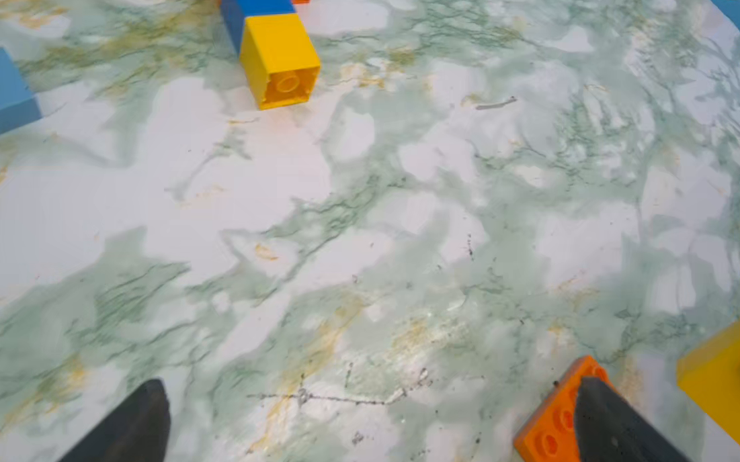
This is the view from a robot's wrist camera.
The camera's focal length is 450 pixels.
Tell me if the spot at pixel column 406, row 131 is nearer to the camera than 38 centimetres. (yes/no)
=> yes
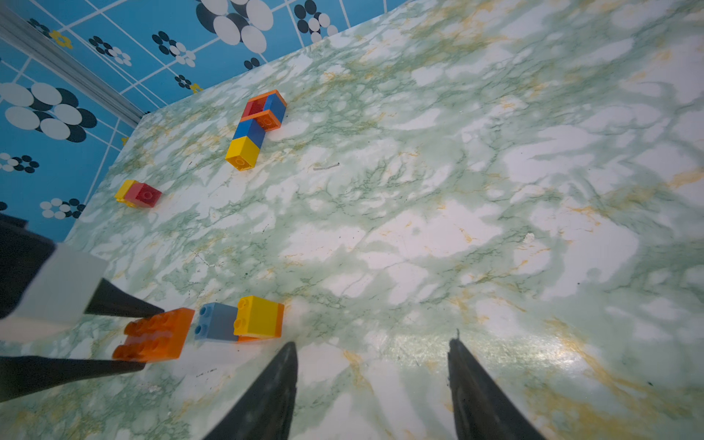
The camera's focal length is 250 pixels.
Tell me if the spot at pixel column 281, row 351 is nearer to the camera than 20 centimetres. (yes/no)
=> yes
